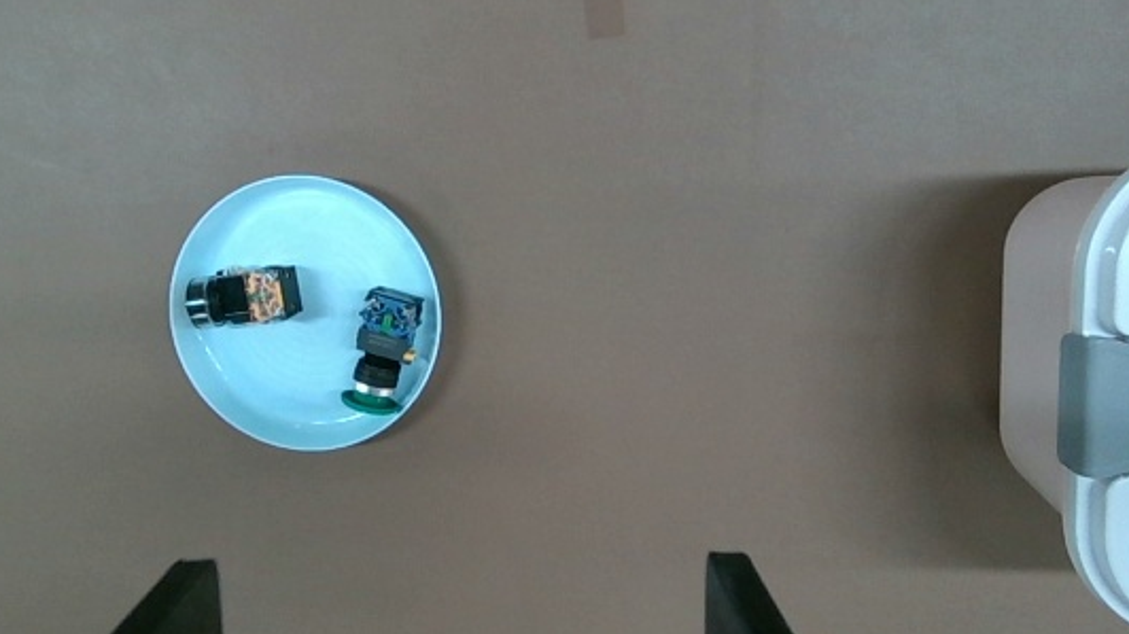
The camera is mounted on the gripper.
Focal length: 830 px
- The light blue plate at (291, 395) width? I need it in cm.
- 18.4 cm, roughly.
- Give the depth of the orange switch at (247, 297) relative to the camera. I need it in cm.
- Looks like 53.0 cm.
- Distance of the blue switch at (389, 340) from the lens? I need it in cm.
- 52.9 cm, roughly.
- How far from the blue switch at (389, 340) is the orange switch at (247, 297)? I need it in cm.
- It comes to 9.6 cm.
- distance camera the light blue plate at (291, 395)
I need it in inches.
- It's roughly 22.3 in from the lens.
